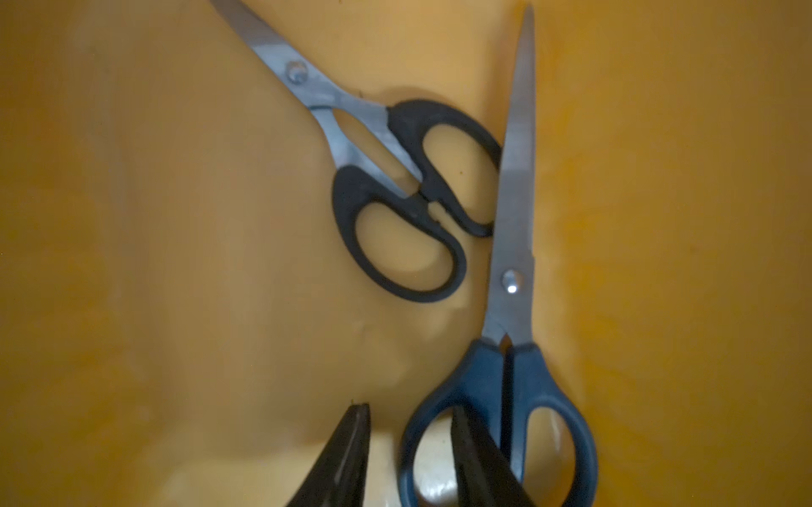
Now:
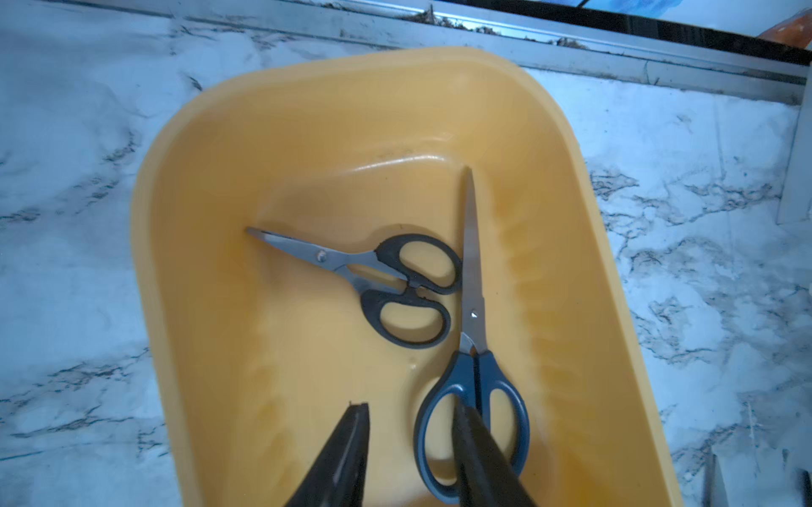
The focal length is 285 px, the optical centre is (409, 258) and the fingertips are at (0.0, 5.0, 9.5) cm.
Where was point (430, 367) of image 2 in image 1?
[423, 341]
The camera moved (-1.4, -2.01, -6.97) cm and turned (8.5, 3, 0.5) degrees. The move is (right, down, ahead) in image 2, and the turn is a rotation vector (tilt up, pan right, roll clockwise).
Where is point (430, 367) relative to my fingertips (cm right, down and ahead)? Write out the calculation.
In image 1: (423, 341)
Lens distortion: small
Without the rotation = (423, 341) rotated by (-8.5, -3, -0.5) degrees = (409, 389)
Disparity in y = 389 − 367 = 22 px
Pixels from centre = 389 − 258 = 131 px
Depth = (focal length × move down − pixels from centre × move ahead) / disparity = (285 × (-2.01) − 131 × (-6.97)) / 22 = (-572.85 − (-913.07)) / 22 = 340.22 / 22 = 15.5 cm
Right of the camera ≈ 1.1 cm
Down from the camera ≈ 5.5 cm
Offset = (right, down, depth) − fingertips = (1.1, 5.5, 15.5) − (0.0, 5.0, 9.5) = (1.1, 0.5, 6.0) cm
Would the fingertips close on that exact spot? no
